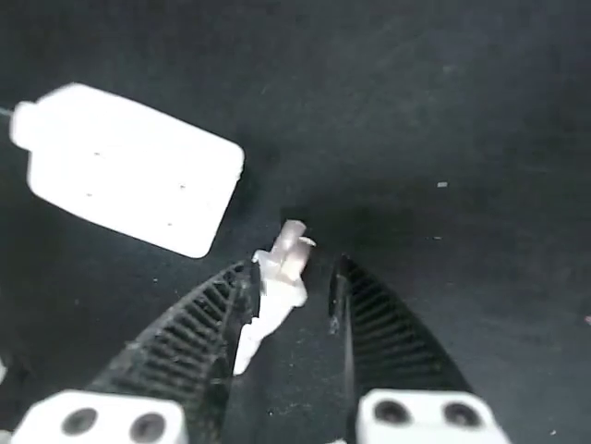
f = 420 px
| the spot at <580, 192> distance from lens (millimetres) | 122 |
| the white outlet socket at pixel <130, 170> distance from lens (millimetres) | 106 |
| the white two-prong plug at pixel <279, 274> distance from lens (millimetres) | 122 |
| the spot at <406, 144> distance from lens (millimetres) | 116 |
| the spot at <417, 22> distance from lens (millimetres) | 100 |
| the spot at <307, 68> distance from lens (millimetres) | 106 |
